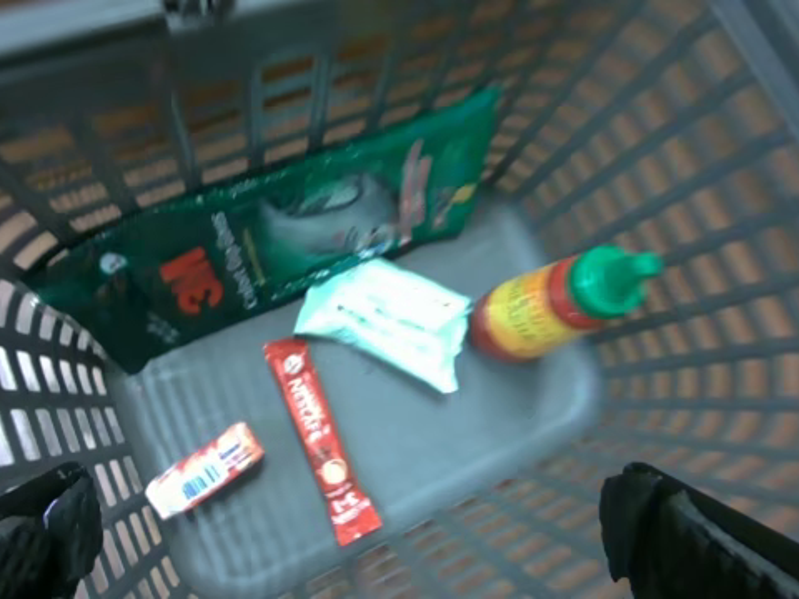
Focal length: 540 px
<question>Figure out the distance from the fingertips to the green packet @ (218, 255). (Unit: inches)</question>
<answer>10.3 inches.</answer>
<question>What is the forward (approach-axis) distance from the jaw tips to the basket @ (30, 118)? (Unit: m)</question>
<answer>I'd say 0.135 metres.</answer>
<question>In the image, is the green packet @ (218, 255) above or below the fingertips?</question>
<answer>In the image, the green packet @ (218, 255) is above the fingertips.</answer>
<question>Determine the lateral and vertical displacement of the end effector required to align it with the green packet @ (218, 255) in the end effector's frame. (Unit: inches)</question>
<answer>It's 3.4 inches left and 2.0 inches down in the gripper's frame.</answer>
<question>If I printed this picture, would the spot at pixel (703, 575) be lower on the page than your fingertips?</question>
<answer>Yes.</answer>
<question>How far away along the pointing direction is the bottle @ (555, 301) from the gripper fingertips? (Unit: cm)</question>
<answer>Roughly 21.4 centimetres ahead of the tips.</answer>
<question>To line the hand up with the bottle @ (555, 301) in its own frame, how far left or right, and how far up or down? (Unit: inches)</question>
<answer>To center the bottle @ (555, 301) on the tool axis, the gripper moves 4.5 inches right and 2.7 inches down.</answer>
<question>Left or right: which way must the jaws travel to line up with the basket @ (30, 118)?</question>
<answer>Hmm, left.</answer>
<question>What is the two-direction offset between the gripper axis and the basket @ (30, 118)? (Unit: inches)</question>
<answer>In the tool frame, pointing the fingers straight at the basket @ (30, 118) calls for a shift of 4.7 inches left and 1.8 inches up.</answer>
